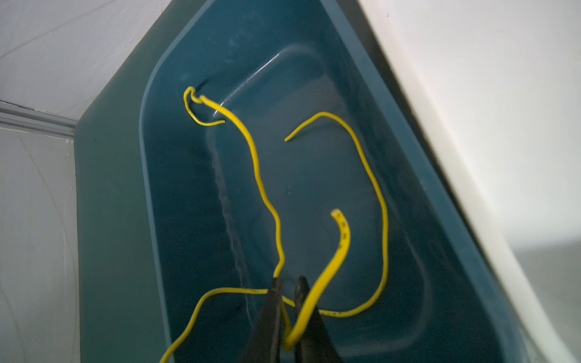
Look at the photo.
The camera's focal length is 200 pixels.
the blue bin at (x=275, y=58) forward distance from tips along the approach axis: 14 cm
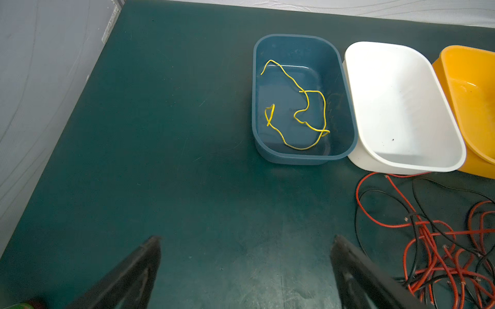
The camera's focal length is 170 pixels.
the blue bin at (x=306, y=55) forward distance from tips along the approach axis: 35 cm
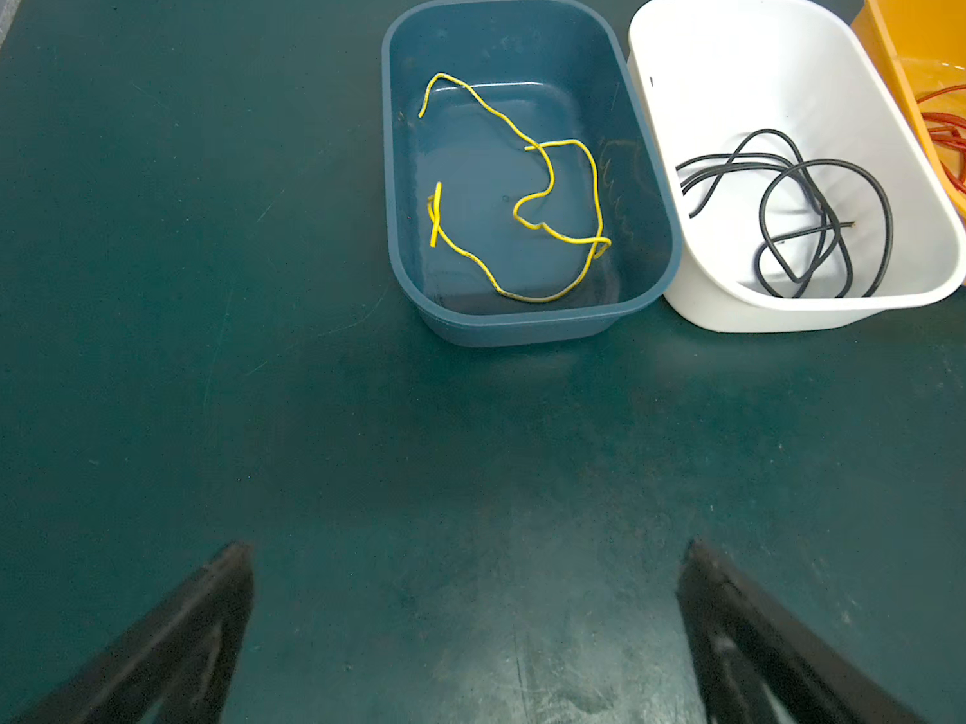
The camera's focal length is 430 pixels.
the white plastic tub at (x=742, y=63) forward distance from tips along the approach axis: 35 cm
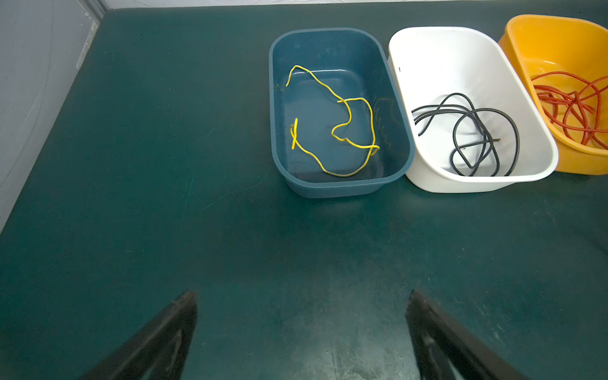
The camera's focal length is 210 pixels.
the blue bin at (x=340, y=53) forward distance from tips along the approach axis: 34 cm
